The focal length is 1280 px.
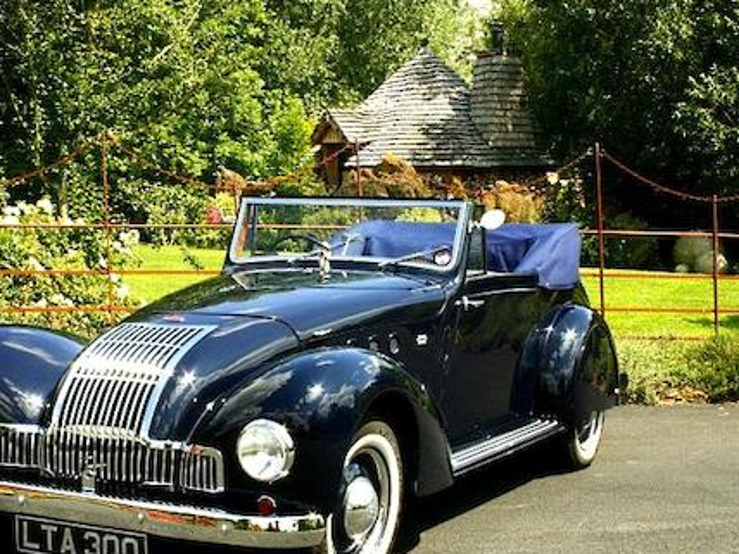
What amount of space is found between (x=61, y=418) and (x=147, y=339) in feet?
1.73

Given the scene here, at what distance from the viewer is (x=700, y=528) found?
6.63 meters

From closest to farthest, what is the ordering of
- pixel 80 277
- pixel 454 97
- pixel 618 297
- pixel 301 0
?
pixel 80 277
pixel 618 297
pixel 454 97
pixel 301 0

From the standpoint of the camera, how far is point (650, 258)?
2870 cm

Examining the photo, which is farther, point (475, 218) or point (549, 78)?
point (549, 78)

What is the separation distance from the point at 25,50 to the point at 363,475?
17.3m

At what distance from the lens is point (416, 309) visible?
258 inches

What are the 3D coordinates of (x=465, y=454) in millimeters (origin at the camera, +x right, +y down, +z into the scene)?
(487, 906, 6541)

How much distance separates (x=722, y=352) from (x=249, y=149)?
19652 millimetres

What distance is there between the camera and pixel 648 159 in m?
30.6

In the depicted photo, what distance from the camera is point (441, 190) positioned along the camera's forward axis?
27.2m

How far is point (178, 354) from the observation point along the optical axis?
543 centimetres

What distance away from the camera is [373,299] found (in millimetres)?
6363

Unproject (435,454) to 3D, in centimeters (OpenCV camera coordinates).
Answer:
(31, 82, 592)

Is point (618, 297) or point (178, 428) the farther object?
point (618, 297)

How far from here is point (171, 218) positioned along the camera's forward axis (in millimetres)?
22271

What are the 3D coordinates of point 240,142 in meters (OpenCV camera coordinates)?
(-3.03, -3.17, 29.97)

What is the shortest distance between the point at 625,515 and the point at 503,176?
2709 centimetres

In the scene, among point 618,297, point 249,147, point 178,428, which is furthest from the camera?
point 249,147

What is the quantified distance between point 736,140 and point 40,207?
750 inches

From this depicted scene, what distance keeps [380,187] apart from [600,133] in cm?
990

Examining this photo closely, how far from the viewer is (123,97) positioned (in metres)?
21.3

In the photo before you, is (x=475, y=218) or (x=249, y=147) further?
(x=249, y=147)
